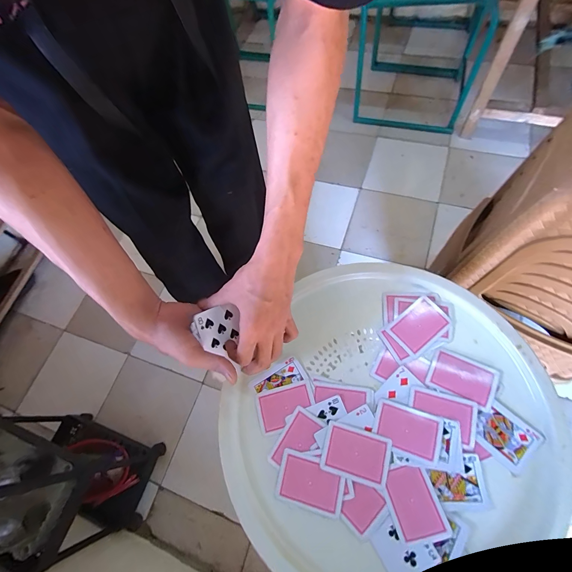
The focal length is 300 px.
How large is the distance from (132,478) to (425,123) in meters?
1.669

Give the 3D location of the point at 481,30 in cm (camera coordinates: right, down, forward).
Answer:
(79.5, -104.1, 121.4)

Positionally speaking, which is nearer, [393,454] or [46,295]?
[393,454]

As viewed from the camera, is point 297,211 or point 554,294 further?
point 554,294

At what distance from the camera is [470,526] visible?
35.9 cm

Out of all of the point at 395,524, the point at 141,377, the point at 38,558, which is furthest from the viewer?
the point at 141,377

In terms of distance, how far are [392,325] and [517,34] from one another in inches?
43.84

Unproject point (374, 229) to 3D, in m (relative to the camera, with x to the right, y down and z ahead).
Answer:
(0.334, -0.214, 1.125)

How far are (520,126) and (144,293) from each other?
5.103ft

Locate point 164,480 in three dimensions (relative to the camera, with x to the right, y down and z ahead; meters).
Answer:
(-0.348, 0.555, 0.852)

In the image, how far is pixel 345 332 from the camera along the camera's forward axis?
0.476m

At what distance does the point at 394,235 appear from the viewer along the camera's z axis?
3.600 ft

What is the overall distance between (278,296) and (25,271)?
1315mm

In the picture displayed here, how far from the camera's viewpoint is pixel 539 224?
42.7 cm

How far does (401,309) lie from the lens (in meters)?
0.479

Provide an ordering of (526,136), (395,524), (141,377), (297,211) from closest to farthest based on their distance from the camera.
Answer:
(297,211)
(395,524)
(141,377)
(526,136)

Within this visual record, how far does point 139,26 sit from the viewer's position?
1.095 ft

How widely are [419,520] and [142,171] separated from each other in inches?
24.30

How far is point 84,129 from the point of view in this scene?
1.272ft

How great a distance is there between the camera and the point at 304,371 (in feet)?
1.500

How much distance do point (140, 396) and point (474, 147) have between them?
161.1 cm

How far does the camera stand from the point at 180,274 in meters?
0.631

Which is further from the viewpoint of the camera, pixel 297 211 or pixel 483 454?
pixel 483 454
